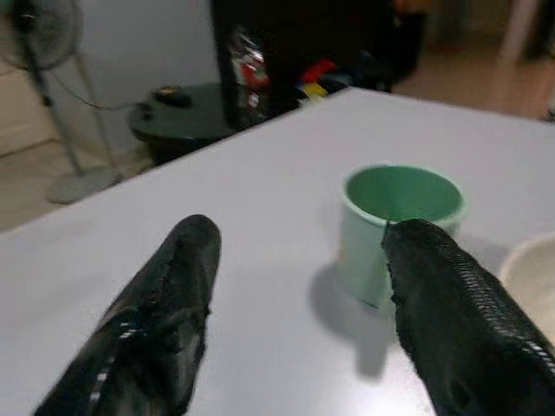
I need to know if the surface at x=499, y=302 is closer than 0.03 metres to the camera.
no
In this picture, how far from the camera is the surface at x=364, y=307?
~24.4 centimetres
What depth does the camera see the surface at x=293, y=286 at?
~26.6 centimetres
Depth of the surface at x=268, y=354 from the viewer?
~22.2 centimetres
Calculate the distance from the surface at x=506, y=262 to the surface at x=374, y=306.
~8.9 centimetres
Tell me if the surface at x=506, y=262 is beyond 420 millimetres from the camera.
no
